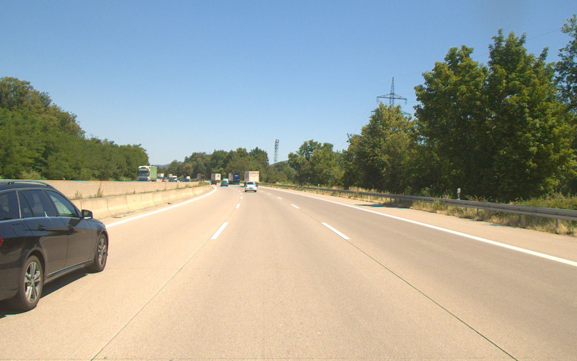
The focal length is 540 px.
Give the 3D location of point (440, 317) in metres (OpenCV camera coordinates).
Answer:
(1.73, 1.49, 6.26)

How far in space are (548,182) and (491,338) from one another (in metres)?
30.3

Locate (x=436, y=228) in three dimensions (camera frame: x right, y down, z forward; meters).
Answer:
(5.05, 1.55, 18.59)

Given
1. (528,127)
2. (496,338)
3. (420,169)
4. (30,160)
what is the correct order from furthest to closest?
(30,160), (420,169), (528,127), (496,338)

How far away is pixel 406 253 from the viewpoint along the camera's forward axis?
12029 millimetres

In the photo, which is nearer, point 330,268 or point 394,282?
point 394,282

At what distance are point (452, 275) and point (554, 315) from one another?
2732 mm

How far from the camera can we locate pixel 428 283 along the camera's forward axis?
27.8ft

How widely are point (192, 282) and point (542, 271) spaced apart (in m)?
6.09

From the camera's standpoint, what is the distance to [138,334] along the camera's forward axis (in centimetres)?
556

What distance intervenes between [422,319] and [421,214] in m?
21.0

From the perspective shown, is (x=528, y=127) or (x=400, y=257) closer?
(x=400, y=257)

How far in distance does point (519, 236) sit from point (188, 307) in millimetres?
12404

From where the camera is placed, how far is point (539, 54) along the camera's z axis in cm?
3343

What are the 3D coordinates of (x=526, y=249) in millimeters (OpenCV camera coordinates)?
(5563, 1541, 12809)

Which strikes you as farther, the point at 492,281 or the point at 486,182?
the point at 486,182

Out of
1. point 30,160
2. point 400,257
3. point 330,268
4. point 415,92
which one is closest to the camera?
point 330,268

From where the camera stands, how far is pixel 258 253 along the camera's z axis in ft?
38.9

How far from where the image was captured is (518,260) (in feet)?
36.0

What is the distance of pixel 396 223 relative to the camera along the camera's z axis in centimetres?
2071

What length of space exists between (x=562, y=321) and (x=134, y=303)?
5061mm

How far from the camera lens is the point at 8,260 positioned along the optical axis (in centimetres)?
600

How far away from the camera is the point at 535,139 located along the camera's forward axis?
108ft
